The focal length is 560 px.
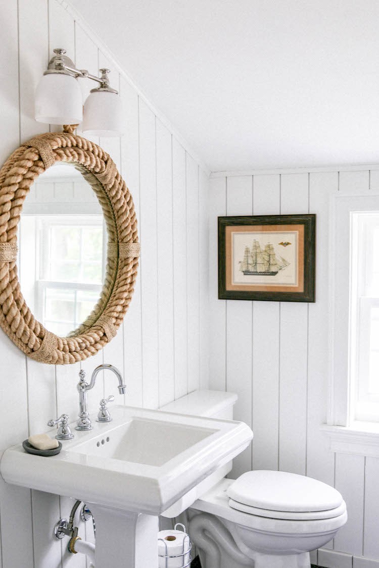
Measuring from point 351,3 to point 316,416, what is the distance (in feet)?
5.78

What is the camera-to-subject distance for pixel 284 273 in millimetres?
2625

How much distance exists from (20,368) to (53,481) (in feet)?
1.10

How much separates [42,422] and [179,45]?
49.7 inches

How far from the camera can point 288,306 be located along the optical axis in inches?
104

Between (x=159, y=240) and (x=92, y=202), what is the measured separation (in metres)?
0.49

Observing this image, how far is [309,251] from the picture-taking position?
2570 mm

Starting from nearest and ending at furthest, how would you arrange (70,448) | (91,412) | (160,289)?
(70,448)
(91,412)
(160,289)

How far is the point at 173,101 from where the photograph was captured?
2168mm

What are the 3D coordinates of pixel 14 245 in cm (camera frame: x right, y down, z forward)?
(-47, -10, 152)

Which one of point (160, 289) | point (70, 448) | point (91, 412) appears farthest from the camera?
point (160, 289)

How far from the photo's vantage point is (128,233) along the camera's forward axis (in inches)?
77.9

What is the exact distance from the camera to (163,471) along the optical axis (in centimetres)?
137

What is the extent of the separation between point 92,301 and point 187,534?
1.05 m

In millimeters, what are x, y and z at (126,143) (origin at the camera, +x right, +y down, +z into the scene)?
(-234, -522, 2082)

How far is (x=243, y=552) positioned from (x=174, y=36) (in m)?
1.92

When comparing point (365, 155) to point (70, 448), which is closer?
point (70, 448)

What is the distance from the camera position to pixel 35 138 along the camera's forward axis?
1.59m

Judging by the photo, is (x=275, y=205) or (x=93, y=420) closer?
(x=93, y=420)

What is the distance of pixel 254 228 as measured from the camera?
267cm

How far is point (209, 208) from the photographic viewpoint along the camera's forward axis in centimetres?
279

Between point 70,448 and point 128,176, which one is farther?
point 128,176

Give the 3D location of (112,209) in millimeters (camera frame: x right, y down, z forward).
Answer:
(-266, -259, 1942)
